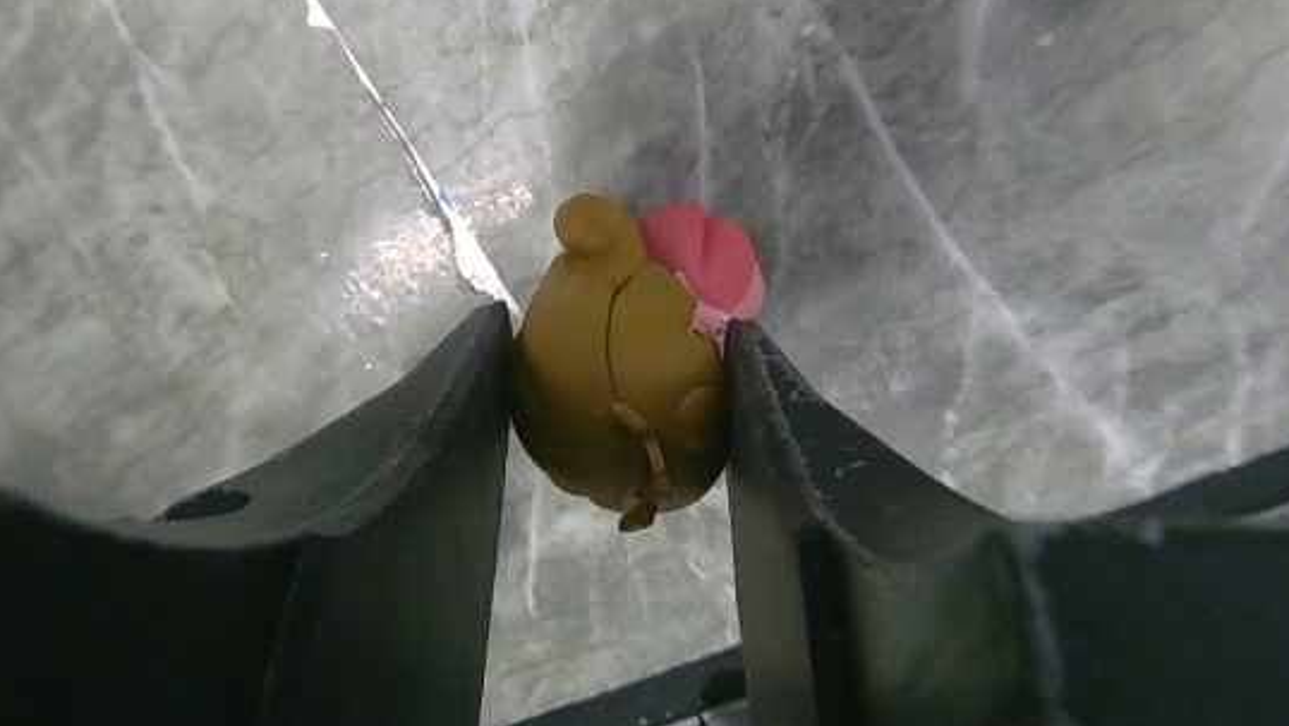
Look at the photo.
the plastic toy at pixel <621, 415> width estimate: 0.031 metres
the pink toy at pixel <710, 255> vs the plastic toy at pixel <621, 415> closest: the plastic toy
